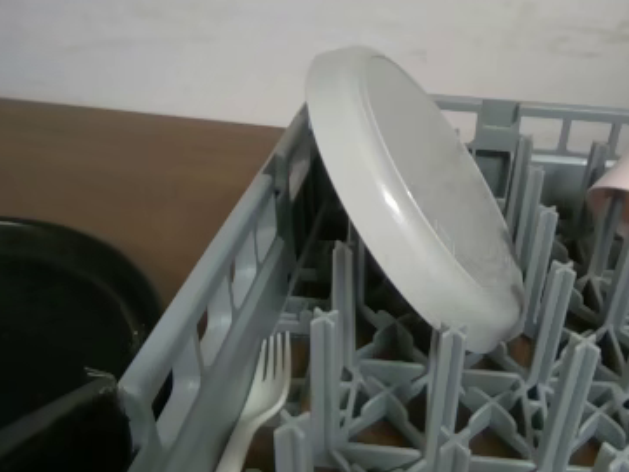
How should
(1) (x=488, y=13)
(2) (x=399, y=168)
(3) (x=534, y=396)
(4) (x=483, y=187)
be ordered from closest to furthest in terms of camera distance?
(2) (x=399, y=168) → (3) (x=534, y=396) → (4) (x=483, y=187) → (1) (x=488, y=13)

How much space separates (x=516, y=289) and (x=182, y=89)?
19.13 inches

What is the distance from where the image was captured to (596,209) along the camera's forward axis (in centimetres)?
36.8

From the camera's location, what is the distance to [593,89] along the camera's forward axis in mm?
534

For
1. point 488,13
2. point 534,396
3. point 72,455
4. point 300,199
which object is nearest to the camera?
point 72,455

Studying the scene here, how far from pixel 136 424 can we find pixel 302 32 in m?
0.480

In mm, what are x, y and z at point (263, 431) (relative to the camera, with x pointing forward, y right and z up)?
(287, -23, -95)

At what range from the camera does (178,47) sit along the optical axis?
0.639m

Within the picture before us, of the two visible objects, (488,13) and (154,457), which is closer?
(154,457)

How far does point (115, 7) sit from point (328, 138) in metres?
0.496

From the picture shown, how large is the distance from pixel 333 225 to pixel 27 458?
36.6cm

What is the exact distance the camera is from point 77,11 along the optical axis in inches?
25.57

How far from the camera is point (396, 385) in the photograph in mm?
296

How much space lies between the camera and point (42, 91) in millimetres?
719

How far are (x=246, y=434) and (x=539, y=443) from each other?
0.439ft

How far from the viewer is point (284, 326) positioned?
13.71 inches

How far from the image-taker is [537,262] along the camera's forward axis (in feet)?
1.028

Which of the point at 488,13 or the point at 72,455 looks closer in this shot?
the point at 72,455

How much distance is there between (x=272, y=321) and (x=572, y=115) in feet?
0.915

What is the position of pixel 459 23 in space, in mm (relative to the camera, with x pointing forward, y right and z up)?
(540, 144, 212)

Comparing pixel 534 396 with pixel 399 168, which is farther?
pixel 534 396

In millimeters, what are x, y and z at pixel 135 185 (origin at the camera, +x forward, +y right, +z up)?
(543, -161, 47)

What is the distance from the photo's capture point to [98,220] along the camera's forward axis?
1.619ft
